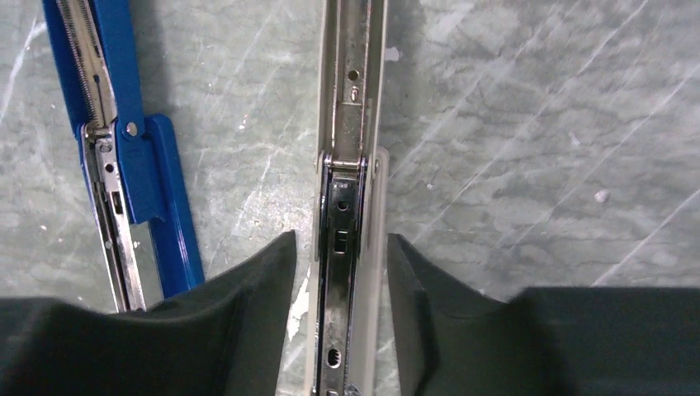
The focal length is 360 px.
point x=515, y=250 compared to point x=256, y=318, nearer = point x=256, y=318
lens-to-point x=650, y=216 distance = 0.16 meters
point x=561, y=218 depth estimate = 0.16 meters
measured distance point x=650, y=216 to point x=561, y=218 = 0.04 meters
